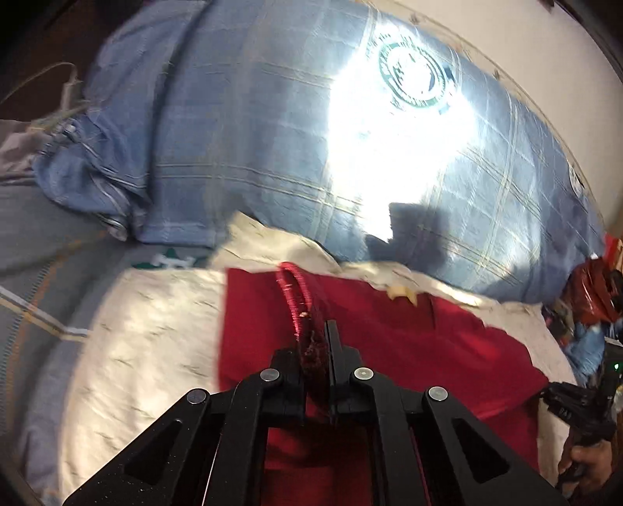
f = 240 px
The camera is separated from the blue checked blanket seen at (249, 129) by 27 cm.
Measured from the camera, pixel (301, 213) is 30 cm away.
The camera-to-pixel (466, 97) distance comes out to 24 cm.
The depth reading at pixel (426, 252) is 32 cm.
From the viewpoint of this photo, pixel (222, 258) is 29 cm away.
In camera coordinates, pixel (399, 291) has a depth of 27 cm.
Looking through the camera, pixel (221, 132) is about 26 cm away.
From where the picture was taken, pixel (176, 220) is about 29 cm away.
